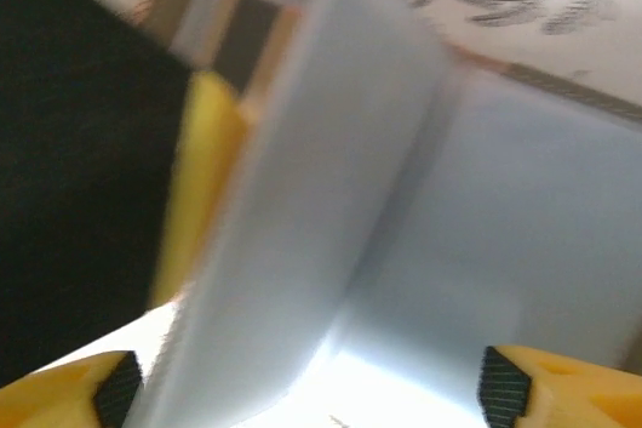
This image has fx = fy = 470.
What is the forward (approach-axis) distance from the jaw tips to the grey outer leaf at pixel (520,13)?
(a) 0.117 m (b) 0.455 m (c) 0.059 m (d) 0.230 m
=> c
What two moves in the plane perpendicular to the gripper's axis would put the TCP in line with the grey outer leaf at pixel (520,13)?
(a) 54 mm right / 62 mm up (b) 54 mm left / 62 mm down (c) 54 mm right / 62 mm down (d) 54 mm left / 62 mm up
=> a
